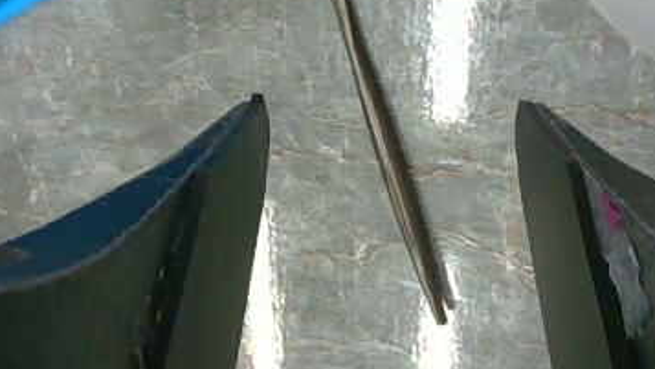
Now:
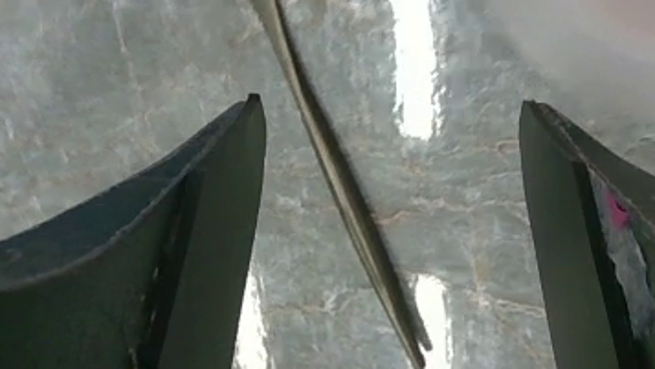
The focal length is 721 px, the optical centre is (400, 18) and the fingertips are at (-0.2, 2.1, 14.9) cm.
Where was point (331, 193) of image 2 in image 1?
[373, 145]
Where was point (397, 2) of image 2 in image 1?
out of view
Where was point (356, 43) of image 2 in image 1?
[413, 1]
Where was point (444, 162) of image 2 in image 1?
[487, 125]
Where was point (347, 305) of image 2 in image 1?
[376, 257]
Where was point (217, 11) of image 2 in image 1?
out of view
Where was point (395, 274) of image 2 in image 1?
[426, 231]
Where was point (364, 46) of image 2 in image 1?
[420, 5]
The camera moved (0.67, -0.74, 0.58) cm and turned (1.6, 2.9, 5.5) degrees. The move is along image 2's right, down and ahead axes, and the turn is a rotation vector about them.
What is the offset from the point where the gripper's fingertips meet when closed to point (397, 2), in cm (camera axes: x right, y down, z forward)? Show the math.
Same point in image 1: out of view, so can't triangulate
Depth by eye ≈ 24.7 cm
Right of the camera = (x − centre x) × depth / focal length = (397 − 400) × 24.7 / 721 = -0.1 cm
Down from the camera = (y − centre y) × depth / focal length = (2 − 18) × 24.7 / 721 = -0.5 cm
Offset = (right, down, depth) − fingertips = (-0.1, -0.5, 24.7) − (-0.2, 2.1, 14.9) = (0.1, -2.6, 9.8) cm
Between the fingers? no
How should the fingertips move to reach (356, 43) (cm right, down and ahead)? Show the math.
Same point in image 1: (413, 1)
Lens distortion: small
Corrected for the turn = (413, 1) rotated by (-1.6, -2.9, -5.5) degrees = (376, 22)
Disparity in y = 22 − 43 = -21 px
Pixels from centre = 22 − 18 = 4 px
Depth = (focal length × move down − pixels from centre × move ahead) / disparity = (721 × (-0.74) − 4 × 0.58) / (-21) = (-533.54 − 2.32) / (-21) = -535.86 / (-21) = 25.5 cm
Right of the camera = (x − centre x) × depth / focal length = (356 − 400) × 25.5 / 721 = -1.6 cm
Down from the camera = (y − centre y) × depth / focal length = (43 − 18) × 25.5 / 721 = 0.9 cm
Offset = (right, down, depth) − fingertips = (-1.6, 0.9, 25.5) − (-0.2, 2.1, 14.9) = (-1.4, -1.2, 10.6) cm
Between the fingers? no
